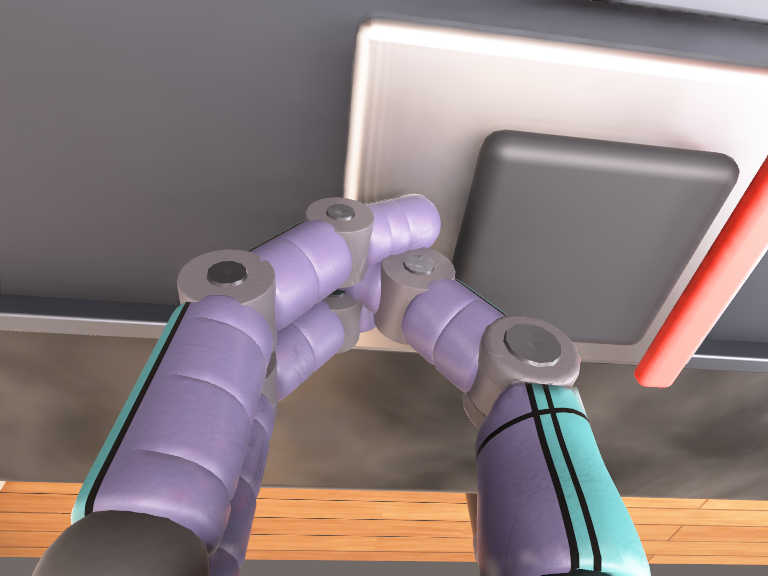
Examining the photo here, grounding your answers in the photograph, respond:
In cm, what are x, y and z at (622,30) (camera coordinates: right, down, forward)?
(4.5, -4.9, 9.4)

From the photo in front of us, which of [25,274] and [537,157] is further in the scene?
[25,274]

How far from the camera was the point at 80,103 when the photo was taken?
98 millimetres

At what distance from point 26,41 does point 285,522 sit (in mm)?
2022

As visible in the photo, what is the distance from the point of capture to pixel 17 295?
12.5 centimetres

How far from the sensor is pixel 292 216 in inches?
4.54

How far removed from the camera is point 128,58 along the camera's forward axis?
93mm

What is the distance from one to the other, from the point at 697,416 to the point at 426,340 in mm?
159

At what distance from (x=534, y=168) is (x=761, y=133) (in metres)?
0.04

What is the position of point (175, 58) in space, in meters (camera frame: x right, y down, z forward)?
(-0.039, -0.043, 0.094)

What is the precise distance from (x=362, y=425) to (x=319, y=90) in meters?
0.12

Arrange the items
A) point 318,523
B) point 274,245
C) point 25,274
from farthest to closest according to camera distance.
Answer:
point 318,523 → point 25,274 → point 274,245

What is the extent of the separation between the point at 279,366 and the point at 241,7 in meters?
0.07

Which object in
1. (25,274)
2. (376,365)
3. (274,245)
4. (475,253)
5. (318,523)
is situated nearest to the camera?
(274,245)

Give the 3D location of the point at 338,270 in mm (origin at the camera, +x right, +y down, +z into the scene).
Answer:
(-7, -3, 72)

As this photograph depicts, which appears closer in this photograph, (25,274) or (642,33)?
(642,33)

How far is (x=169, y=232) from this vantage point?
0.383 ft

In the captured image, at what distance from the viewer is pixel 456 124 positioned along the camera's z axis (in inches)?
3.29

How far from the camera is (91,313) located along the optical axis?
0.403ft

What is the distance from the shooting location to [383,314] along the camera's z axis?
0.08m

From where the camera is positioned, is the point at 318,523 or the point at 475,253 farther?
the point at 318,523

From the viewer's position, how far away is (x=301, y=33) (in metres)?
0.09

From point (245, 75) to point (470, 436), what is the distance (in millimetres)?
143
